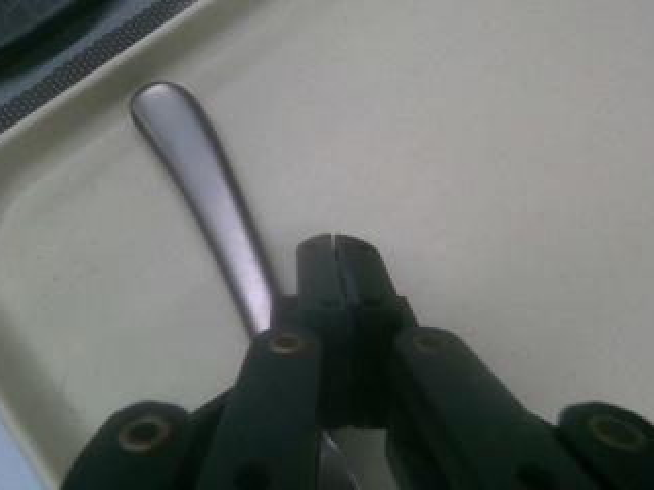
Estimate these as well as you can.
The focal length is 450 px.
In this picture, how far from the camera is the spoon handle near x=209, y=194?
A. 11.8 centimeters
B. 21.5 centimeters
A.
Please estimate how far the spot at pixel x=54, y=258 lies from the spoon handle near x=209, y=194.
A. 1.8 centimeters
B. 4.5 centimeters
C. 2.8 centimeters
B.
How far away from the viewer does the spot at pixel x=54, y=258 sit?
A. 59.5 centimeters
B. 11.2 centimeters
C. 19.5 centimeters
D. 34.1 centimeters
B.
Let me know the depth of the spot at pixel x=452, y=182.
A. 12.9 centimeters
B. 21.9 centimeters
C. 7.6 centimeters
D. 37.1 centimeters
A.
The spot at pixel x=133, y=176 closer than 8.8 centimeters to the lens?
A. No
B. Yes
A.
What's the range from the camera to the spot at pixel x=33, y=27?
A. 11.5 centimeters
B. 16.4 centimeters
A.
